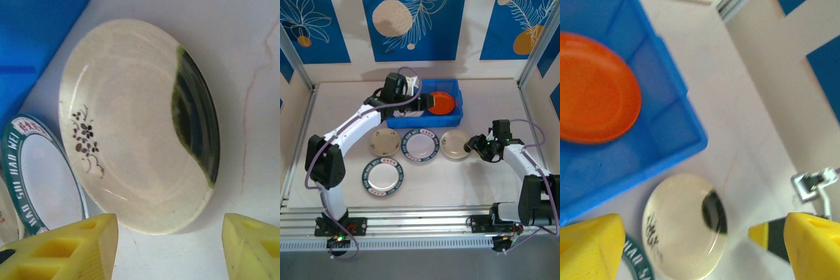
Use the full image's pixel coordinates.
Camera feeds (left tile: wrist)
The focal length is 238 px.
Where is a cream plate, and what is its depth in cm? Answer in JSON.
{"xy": [138, 122], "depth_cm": 18.1}
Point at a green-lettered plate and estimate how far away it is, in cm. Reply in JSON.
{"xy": [48, 177], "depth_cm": 28.2}
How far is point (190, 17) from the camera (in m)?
0.140
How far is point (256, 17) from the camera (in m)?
0.120
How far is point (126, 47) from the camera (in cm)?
16.3
